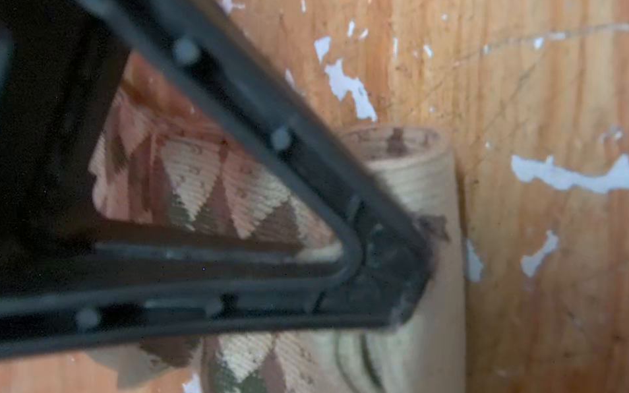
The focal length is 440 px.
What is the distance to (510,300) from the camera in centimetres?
8.6

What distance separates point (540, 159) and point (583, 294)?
0.084 ft

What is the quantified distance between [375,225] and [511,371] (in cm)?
4.7

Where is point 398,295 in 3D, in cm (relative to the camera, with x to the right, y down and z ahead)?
(1.5, 1.6, 7.4)

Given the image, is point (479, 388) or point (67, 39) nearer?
point (67, 39)

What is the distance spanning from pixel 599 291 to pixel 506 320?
0.068 feet

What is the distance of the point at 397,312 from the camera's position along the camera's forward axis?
0.07 m

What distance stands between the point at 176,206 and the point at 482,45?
0.11 metres

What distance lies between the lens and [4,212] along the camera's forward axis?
73mm

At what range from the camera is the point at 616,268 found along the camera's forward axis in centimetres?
6.9

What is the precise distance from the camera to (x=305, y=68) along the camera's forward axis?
0.13 m

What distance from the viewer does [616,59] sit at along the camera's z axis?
6.8 cm

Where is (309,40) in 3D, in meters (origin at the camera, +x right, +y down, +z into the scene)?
(0.000, -0.041, 0.131)

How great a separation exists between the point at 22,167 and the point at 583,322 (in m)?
0.09

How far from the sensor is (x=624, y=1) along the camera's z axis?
66 mm

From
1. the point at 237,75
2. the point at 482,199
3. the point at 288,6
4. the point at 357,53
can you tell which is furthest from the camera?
the point at 288,6

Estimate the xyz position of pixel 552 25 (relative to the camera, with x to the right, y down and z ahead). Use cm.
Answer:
(4.5, -3.0, 7.6)

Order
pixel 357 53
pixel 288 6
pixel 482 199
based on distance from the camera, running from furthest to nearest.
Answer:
pixel 288 6 → pixel 357 53 → pixel 482 199

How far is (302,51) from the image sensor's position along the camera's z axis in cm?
13.4

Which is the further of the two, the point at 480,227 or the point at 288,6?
the point at 288,6

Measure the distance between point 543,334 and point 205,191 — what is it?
108 millimetres

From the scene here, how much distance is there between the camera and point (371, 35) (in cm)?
11.2
